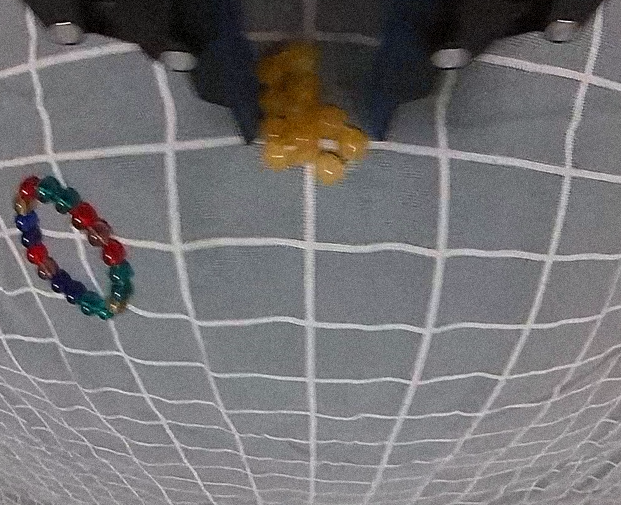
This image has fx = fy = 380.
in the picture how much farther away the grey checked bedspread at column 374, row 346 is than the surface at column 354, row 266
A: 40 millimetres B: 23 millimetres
B
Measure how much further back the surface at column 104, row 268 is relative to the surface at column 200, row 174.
24 millimetres
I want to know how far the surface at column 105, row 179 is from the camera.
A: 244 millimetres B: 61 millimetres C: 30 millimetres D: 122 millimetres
D
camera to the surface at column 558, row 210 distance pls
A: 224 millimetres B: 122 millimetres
B
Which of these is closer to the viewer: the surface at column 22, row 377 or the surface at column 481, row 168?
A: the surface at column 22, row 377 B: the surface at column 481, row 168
B
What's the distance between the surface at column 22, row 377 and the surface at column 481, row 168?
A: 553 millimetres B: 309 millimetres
B
